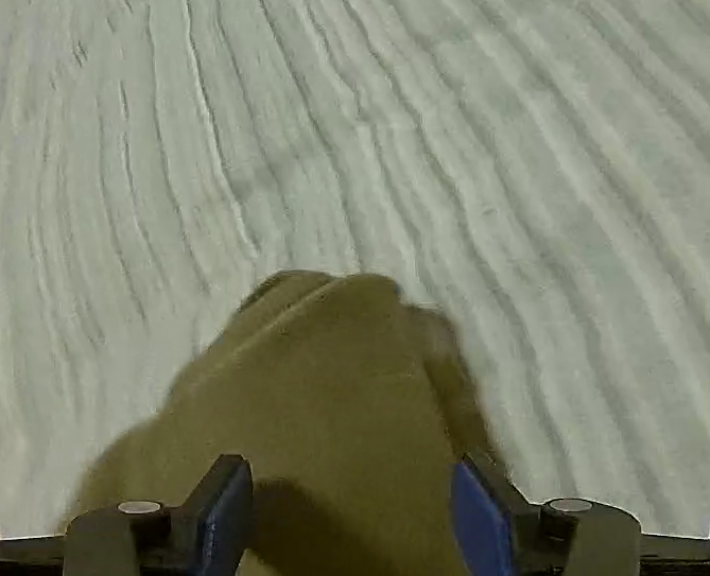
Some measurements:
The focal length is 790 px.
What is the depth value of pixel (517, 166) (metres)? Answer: 0.264 meters
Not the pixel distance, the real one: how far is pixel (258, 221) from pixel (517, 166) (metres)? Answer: 0.127 meters
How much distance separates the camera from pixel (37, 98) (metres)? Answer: 0.588 meters
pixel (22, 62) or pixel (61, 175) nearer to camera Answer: pixel (61, 175)
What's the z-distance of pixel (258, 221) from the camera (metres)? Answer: 0.345 meters
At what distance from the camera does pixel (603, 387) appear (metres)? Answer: 0.208 meters
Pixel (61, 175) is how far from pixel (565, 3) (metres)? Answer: 0.349 meters
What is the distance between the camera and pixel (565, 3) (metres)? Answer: 0.280 meters
